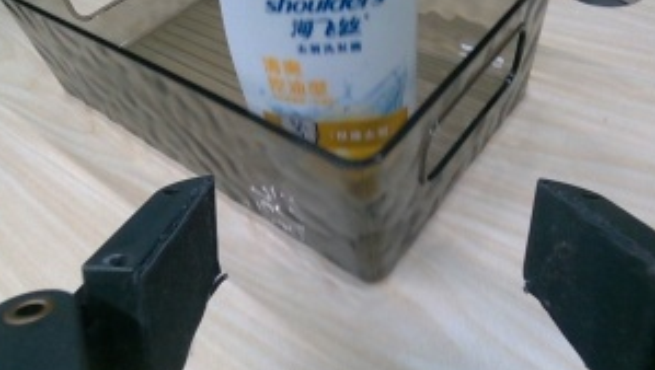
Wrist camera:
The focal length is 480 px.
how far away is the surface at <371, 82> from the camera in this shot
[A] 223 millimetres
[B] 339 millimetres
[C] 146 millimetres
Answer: C
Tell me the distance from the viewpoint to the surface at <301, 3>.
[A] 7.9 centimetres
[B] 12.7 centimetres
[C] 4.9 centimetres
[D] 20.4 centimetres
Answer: B
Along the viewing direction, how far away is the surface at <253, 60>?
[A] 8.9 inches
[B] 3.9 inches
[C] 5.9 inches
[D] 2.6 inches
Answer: C
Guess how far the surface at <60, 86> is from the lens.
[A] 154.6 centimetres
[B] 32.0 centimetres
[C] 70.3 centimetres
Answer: B
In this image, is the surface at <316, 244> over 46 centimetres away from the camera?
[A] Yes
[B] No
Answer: B
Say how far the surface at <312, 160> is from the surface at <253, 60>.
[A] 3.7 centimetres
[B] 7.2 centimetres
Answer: A
